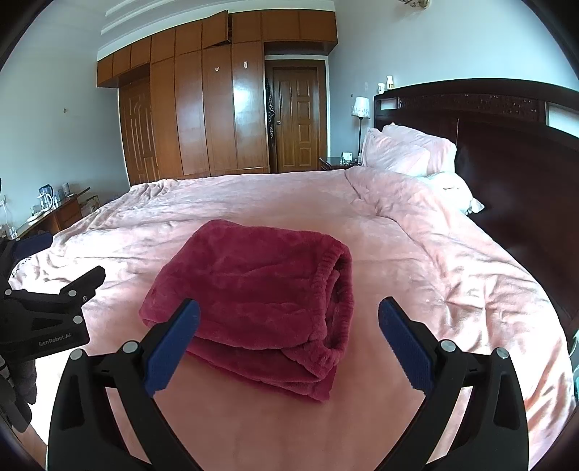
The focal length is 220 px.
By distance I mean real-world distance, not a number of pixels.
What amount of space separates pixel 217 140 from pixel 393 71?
218.4 centimetres

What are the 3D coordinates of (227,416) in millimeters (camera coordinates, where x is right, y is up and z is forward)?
(-76, -232, 212)

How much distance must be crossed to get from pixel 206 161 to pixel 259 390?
9.533 feet

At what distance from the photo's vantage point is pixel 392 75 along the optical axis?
1144 mm

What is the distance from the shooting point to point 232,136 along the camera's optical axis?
8.394ft

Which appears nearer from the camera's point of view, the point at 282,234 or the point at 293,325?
the point at 293,325

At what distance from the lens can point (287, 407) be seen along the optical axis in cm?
22.9

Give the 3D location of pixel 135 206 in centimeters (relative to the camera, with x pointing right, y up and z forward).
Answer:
(-88.3, 18.0, 108.1)

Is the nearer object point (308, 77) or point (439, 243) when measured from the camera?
point (439, 243)

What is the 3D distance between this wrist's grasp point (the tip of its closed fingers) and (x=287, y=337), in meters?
0.122

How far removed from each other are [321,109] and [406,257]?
3.298m

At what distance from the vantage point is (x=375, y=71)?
1368 mm

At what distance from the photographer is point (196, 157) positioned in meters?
2.652

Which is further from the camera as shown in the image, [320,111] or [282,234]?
[320,111]

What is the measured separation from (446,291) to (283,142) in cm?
349.8

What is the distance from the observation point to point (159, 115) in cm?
229.0

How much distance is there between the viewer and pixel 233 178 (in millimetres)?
1459

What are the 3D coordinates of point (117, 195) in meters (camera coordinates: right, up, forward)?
(-2.898, 0.715, 2.979)

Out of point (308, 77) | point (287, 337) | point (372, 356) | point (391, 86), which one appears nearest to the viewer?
point (287, 337)

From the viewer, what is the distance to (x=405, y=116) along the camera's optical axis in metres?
1.097

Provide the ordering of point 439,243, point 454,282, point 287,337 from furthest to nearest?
1. point 439,243
2. point 454,282
3. point 287,337

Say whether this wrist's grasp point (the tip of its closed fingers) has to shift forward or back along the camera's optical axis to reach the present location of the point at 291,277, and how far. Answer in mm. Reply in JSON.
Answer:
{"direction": "forward", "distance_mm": 184}

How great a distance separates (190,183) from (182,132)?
61.85 inches

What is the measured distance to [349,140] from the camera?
7.603ft

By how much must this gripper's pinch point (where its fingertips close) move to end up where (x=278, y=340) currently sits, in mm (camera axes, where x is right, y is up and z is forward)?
(-10, -77, 99)

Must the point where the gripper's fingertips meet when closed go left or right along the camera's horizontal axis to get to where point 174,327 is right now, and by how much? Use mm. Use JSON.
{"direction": "left", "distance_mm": 51}

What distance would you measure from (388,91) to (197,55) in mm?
2356
